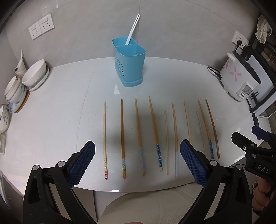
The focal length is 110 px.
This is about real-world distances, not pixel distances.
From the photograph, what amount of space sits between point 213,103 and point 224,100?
0.100m

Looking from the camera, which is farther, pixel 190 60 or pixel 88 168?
pixel 190 60

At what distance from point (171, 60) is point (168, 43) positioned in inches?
3.79

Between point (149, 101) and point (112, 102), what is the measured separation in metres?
0.120

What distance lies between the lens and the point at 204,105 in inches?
13.87

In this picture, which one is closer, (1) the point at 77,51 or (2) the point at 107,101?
(2) the point at 107,101

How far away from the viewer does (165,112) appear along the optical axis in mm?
324

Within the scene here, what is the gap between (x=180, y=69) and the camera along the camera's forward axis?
1.444ft

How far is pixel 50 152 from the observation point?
237 mm

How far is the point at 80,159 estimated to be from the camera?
0.072 m

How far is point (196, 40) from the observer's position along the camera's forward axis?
35.3 cm

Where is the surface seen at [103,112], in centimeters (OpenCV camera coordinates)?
(-10.1, -0.3, 31.5)

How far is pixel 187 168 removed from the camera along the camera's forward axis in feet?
0.804

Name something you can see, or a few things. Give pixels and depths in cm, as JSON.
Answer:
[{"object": "white counter", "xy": [60, 111], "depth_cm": 30.6}, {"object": "blue two-compartment utensil holder", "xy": [130, 63], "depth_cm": 27.7}]

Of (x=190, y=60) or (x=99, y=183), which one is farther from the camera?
(x=190, y=60)

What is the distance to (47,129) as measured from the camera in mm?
271

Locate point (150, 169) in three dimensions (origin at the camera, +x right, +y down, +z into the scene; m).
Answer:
(0.034, 0.144, 0.243)

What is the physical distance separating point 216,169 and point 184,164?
23.5cm
